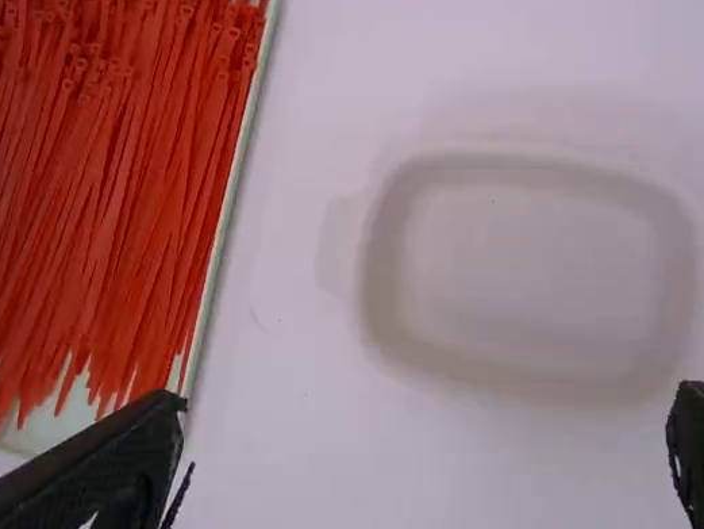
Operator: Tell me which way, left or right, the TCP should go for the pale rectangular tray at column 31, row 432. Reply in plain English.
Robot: With respect to the fingers, the pale rectangular tray at column 31, row 432 is located on the left.
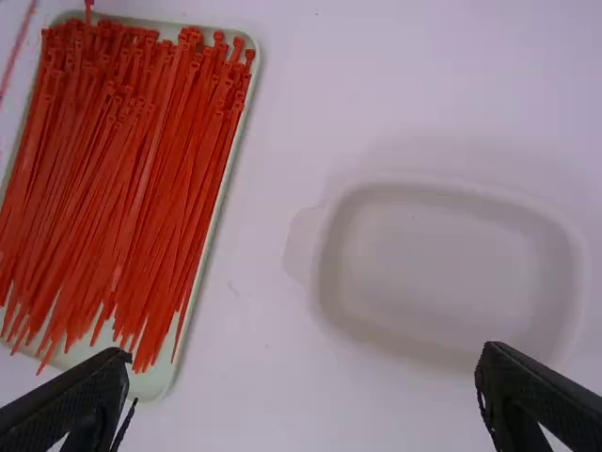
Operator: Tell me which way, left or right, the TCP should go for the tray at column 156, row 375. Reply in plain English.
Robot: With respect to the fingers, the tray at column 156, row 375 is located on the left.
